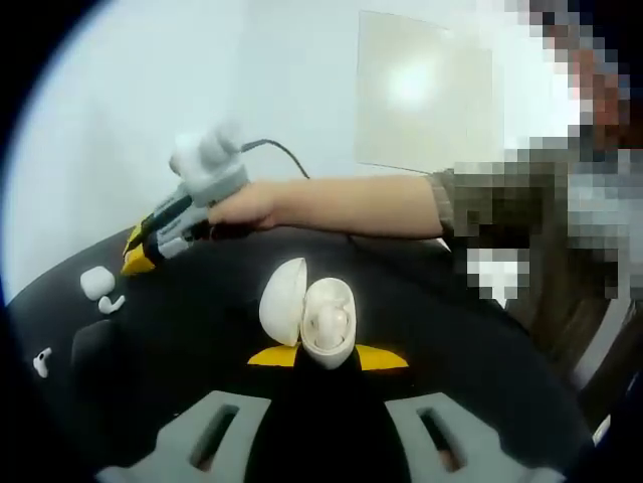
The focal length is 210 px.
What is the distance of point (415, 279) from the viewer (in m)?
0.216

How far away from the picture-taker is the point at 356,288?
196mm

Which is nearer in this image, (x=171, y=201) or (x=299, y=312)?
(x=299, y=312)

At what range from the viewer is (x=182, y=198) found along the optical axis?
0.194m

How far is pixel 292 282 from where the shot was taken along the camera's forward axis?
102 millimetres

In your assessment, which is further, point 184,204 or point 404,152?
point 404,152

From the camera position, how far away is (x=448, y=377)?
9.4 cm

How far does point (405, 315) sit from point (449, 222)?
15.0 centimetres

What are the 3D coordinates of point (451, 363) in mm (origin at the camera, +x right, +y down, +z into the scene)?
(80, 76, 105)

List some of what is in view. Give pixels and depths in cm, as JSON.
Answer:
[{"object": "open case", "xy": [313, 317], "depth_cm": 9.6}]

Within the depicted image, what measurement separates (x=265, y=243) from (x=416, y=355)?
24.5cm

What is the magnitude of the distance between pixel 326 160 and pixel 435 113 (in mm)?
455

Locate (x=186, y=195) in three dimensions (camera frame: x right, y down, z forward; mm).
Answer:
(-159, -56, 195)

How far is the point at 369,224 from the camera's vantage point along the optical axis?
250 mm

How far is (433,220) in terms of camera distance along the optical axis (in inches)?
9.62

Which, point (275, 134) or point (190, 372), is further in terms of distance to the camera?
point (275, 134)

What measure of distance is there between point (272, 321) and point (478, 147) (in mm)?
910

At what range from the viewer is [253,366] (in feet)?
0.262
